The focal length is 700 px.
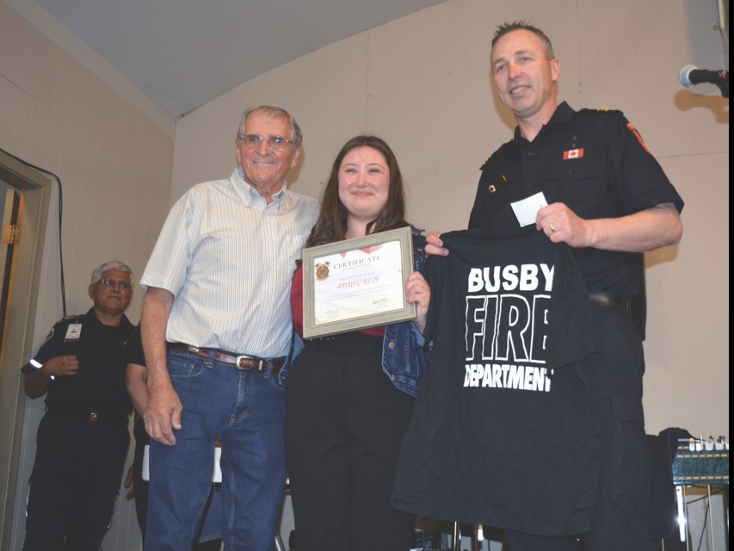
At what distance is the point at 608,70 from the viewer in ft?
15.8

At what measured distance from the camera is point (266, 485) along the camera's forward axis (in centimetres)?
206

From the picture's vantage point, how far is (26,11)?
13.4ft

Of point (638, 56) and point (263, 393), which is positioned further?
point (638, 56)

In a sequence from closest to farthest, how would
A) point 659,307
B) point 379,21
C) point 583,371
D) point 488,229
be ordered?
1. point 583,371
2. point 488,229
3. point 659,307
4. point 379,21

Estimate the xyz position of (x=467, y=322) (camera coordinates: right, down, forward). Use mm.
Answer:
(266, 124, 1842)

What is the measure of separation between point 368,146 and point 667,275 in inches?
117

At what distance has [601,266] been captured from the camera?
1.74 metres

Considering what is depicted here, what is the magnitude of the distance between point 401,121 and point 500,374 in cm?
372

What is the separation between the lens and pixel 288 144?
2352 mm

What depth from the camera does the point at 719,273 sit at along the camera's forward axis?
4369 millimetres

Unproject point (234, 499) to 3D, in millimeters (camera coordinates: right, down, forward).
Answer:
(-396, 670, 2080)

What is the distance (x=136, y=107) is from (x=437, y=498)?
4.37m

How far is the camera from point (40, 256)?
13.8 ft

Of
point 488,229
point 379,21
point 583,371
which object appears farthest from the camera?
point 379,21

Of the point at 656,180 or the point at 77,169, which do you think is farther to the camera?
the point at 77,169

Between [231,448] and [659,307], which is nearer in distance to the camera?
[231,448]

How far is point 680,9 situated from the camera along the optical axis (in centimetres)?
478

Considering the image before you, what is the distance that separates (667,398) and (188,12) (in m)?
3.96

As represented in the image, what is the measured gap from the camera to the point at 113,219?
4.87 m

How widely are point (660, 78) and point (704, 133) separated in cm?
49

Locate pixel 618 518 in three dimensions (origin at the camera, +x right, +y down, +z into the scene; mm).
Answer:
(549, 531, 1524)

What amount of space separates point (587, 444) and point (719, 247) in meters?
3.34
